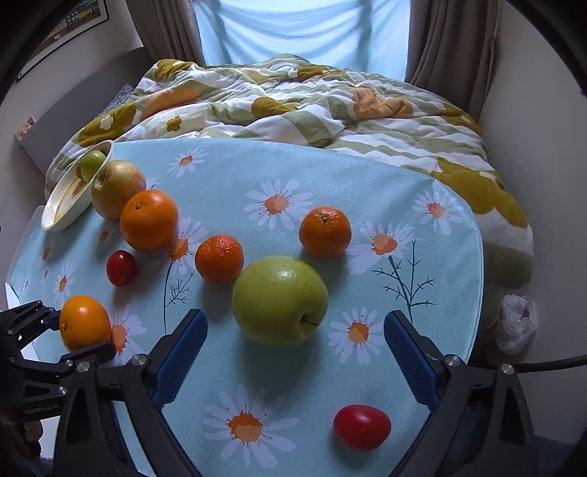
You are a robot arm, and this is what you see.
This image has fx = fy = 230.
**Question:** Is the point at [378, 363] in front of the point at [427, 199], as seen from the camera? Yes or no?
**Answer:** yes

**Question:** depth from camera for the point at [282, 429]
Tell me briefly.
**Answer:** About 4.4 in.

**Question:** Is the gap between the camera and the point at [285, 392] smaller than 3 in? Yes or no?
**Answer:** no

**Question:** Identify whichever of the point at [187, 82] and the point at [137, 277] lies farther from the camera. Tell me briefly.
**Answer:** The point at [187, 82] is deeper.

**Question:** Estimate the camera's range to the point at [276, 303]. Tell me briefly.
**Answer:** 4.2 in from the camera.

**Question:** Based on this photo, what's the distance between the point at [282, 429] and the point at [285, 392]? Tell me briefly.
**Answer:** It comes to 1.1 in.

